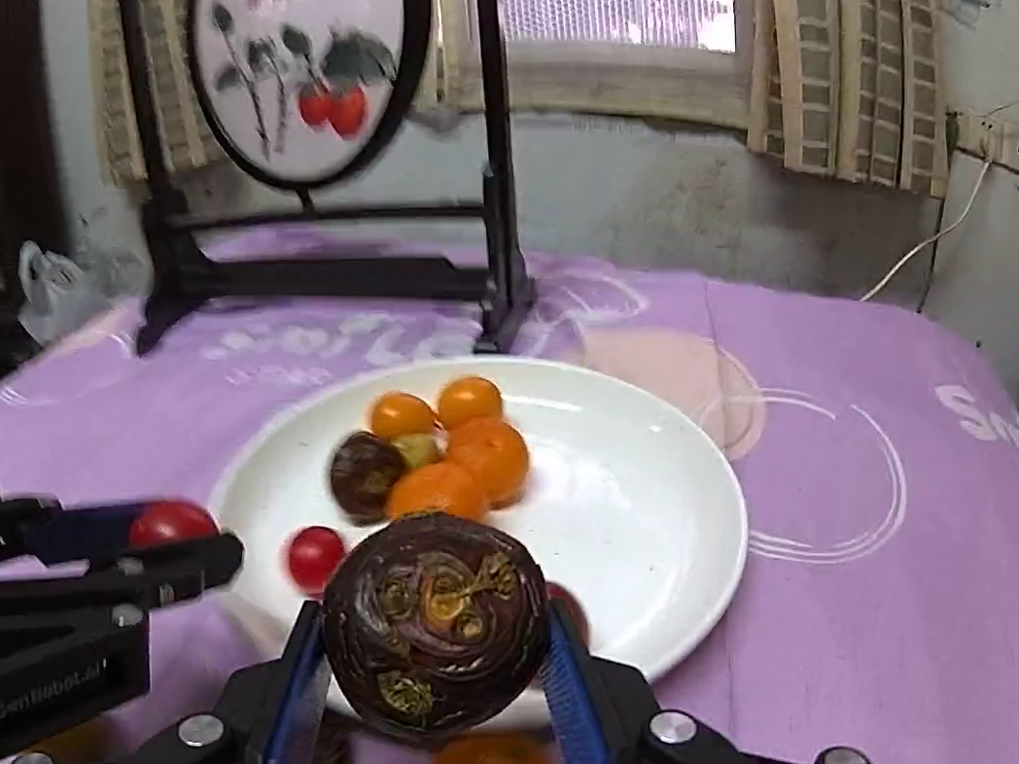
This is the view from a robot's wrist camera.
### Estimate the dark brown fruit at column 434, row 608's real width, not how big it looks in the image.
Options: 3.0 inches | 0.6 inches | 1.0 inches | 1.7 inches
1.7 inches

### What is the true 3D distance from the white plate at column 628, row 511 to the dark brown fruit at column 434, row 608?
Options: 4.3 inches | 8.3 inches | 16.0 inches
8.3 inches

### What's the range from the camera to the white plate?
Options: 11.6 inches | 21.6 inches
11.6 inches

